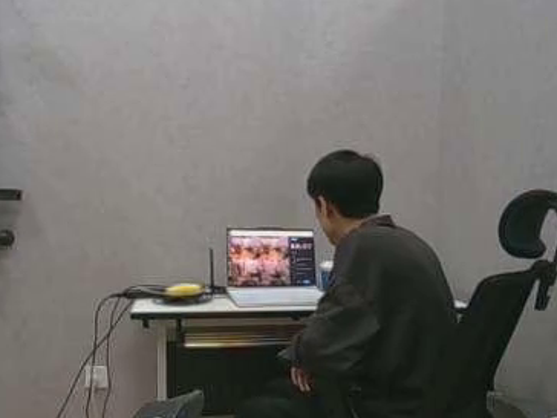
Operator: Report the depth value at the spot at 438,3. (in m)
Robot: Approx. 2.17 metres.
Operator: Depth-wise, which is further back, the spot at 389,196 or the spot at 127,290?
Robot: The spot at 389,196.
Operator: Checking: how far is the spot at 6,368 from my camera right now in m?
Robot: Approx. 1.94 metres.
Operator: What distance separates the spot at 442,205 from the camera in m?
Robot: Approx. 2.13 metres.
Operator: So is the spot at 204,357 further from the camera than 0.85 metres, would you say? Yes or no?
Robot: Yes.
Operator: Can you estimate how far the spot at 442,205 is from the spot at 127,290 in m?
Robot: Approx. 1.25 metres.
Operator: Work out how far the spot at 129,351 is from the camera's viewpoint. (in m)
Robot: Approx. 1.99 metres.
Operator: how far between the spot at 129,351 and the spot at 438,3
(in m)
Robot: Approx. 1.84 metres.
